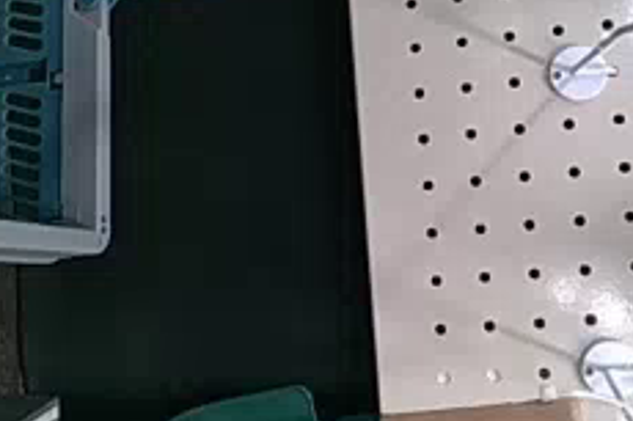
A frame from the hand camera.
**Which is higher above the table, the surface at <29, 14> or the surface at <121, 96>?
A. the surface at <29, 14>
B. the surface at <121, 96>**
A

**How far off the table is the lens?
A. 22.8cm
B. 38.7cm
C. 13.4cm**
B

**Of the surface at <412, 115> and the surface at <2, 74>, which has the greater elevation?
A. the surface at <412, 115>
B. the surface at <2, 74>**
B

